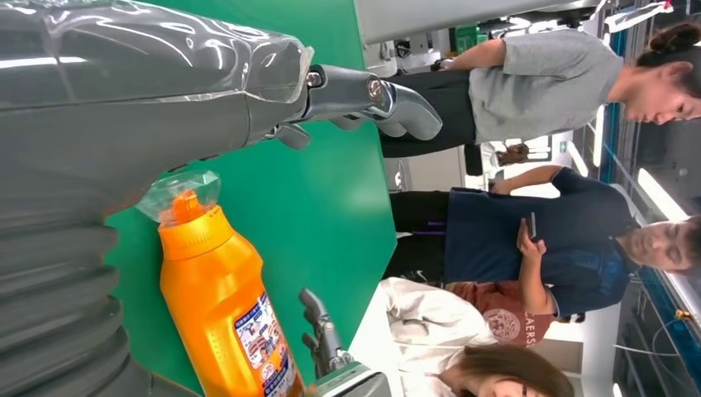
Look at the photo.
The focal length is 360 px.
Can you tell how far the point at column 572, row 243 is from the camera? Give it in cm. 110 centimeters.
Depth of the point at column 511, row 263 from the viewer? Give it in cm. 115 centimeters.
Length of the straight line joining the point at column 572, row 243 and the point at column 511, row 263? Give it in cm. 19 centimeters.
